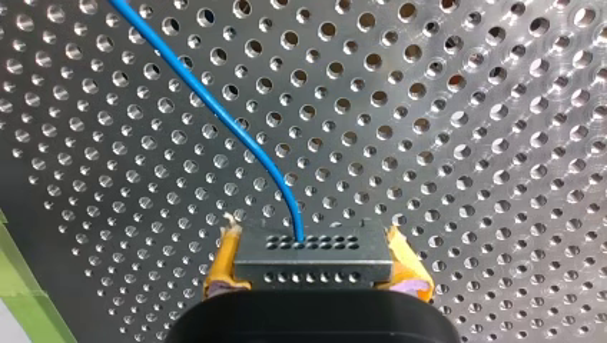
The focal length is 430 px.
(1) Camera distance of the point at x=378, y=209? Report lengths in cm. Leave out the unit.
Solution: 27.2
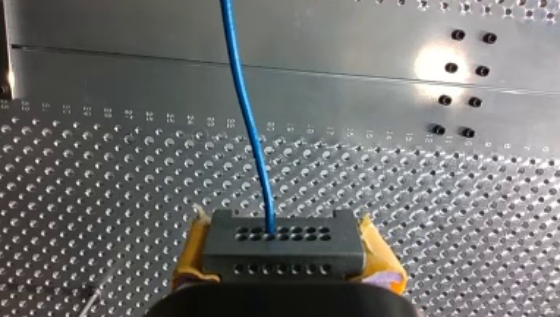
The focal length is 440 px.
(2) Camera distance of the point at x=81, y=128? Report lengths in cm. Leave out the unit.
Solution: 43.7
